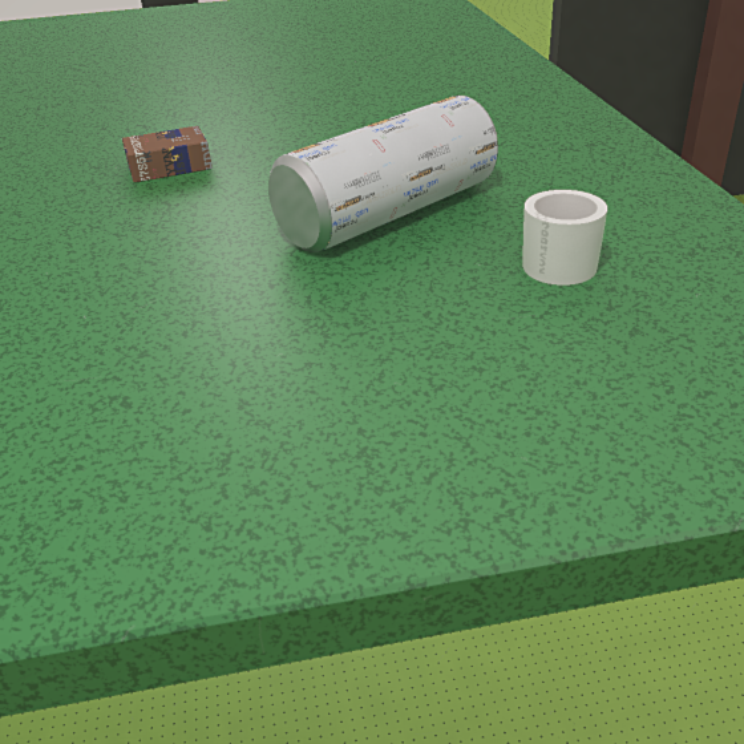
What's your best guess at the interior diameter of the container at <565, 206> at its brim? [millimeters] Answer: ~30 millimetres
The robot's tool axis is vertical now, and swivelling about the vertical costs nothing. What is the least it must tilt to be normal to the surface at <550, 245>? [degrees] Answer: ~88°
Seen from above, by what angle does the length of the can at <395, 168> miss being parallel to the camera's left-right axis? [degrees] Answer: ~41°
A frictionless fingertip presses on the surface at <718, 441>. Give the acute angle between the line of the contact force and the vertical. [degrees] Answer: ~0°
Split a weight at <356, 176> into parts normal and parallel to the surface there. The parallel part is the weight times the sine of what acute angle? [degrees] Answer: ~55°
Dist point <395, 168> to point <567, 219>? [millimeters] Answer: ~94 millimetres
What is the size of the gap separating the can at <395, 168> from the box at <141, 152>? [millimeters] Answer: ~113 millimetres
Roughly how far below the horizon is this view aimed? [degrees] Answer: ~36°
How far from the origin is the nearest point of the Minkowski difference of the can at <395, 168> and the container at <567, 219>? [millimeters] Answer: ~64 millimetres
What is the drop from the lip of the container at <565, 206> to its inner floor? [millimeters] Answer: ~27 millimetres
